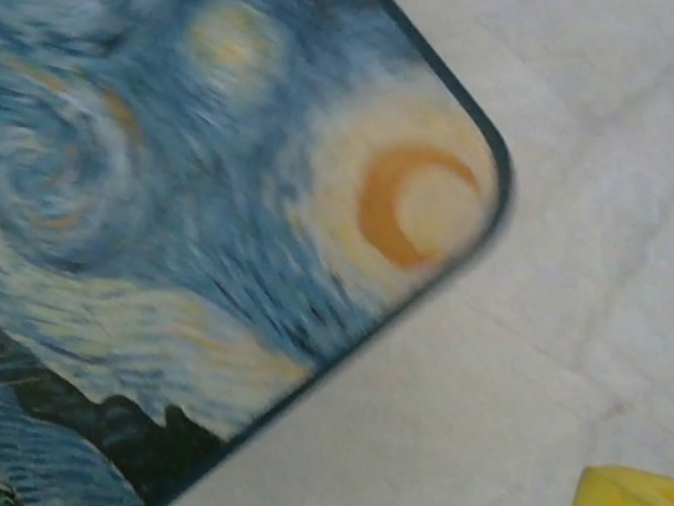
If I'm looking through this camera, how far away is the starry-night tin seen at <91, 151> in m?
Answer:
approx. 0.165 m
Estimate the camera's range to the spot at pixel <81, 309>. Answer in m.
Answer:
approx. 0.162 m
Please report the distance between the lens and the spot at pixel <147, 428>. Answer in m.
Answer:
approx. 0.163 m
What's the range from the camera to the spot at pixel <461, 113> in m?
Answer:
approx. 0.181 m
The spot at pixel <472, 282> is how far from the camera in m?
Answer:
approx. 0.179 m
Please determine whether the spot at pixel <627, 5> is closer to the camera than the spot at pixel <18, 139>. Answer yes or no.
Answer:
no
